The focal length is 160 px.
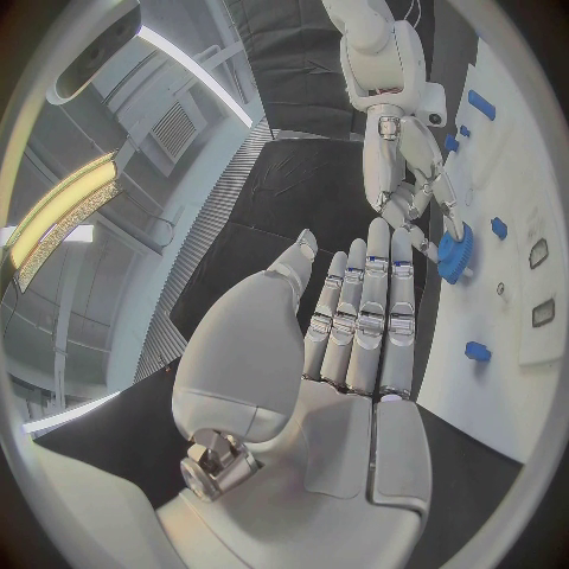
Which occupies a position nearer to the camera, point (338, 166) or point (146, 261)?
point (338, 166)

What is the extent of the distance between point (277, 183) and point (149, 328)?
150.1cm

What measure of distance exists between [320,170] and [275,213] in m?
0.40

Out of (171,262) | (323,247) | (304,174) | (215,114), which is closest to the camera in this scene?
(323,247)

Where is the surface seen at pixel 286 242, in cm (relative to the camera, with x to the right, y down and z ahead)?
(-0.5, -19.4, 89.2)

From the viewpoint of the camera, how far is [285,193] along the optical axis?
1012 mm

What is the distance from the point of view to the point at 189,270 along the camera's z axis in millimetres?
1164

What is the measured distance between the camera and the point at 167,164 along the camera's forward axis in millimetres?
1290

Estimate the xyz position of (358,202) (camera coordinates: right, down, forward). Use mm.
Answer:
(405, -378, 814)

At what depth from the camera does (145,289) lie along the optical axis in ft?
4.25

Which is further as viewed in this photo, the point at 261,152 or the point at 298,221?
the point at 261,152

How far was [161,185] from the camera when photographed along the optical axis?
54.02 inches

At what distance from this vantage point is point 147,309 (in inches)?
47.59

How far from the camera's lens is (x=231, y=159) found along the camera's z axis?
4.962 feet

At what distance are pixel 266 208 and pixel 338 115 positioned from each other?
83.4cm

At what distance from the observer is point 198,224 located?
4.315 feet

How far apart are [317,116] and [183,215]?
4.830 feet
